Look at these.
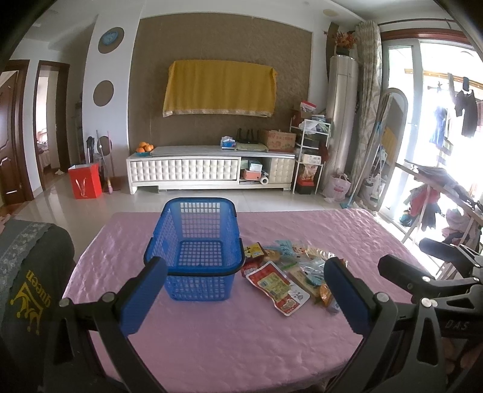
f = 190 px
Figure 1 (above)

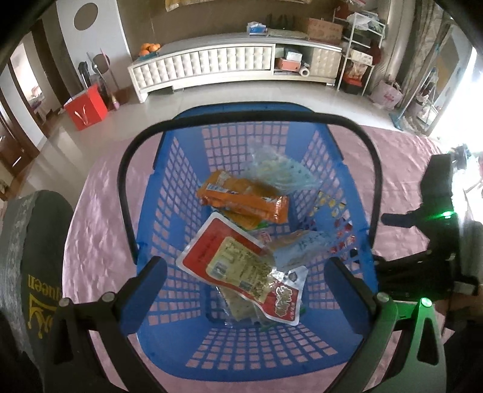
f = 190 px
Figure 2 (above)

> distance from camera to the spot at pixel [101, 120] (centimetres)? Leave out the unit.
114
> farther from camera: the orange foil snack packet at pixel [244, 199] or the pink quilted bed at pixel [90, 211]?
pink quilted bed
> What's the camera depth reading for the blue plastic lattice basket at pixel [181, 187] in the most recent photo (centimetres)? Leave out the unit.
19
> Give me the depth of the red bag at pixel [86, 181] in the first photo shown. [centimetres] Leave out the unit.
130
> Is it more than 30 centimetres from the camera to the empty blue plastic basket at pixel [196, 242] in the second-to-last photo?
Yes.
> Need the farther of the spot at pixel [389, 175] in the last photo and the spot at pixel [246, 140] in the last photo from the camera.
spot at pixel [389, 175] in the last photo
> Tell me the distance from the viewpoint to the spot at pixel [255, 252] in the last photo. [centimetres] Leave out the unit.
19
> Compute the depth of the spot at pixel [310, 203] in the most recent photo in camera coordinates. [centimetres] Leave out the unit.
21
